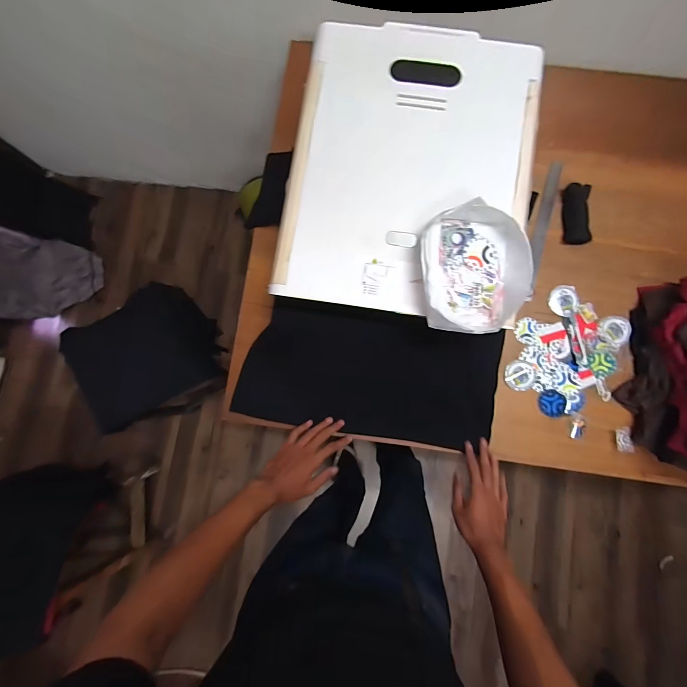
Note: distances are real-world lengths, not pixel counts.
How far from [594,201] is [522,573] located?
1.426 m

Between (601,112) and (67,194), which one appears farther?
(67,194)

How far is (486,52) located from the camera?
1.873 ft

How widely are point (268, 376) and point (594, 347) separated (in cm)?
67.6

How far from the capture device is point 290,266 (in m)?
0.544

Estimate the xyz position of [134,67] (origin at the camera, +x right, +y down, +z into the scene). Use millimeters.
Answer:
(-1015, -1340, 1594)

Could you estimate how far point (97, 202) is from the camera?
1624mm

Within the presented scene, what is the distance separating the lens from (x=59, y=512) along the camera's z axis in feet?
4.185

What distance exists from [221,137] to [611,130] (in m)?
2.001

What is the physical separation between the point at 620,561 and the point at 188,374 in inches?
72.13

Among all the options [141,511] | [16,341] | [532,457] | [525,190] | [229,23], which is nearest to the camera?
[525,190]

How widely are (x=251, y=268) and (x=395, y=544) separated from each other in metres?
0.593

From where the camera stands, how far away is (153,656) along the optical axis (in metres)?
0.332

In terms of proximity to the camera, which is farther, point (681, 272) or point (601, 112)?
point (681, 272)

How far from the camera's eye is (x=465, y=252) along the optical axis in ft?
1.698

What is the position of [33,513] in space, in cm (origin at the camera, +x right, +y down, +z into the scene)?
(-111.2, 60.7, 119.3)

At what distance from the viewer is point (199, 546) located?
41.4cm

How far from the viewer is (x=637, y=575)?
132.8 cm

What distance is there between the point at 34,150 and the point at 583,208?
2127 mm

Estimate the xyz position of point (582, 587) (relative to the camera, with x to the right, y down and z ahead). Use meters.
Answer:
(0.962, 0.982, 1.332)

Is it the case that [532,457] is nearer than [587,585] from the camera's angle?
Yes

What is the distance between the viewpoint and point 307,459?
1.938 feet

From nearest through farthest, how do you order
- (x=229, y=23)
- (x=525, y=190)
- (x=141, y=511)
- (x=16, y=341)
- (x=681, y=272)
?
(x=525, y=190) → (x=681, y=272) → (x=141, y=511) → (x=16, y=341) → (x=229, y=23)
